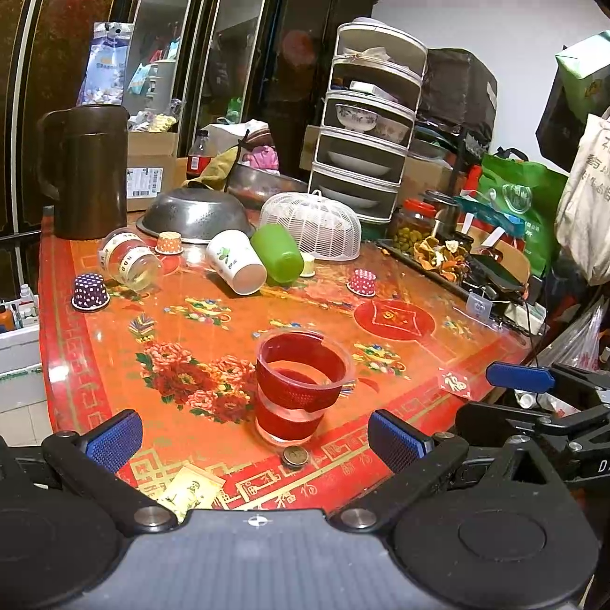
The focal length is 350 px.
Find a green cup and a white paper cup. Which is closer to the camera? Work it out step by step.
Green cup: at (276, 248), depth ~ 48.3 cm
White paper cup: at (232, 255), depth ~ 43.6 cm
Compare the depths: 43.6 < 48.3
Answer: white paper cup
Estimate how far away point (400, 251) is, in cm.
71.8
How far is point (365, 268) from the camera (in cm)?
63.7
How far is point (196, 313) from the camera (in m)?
0.404
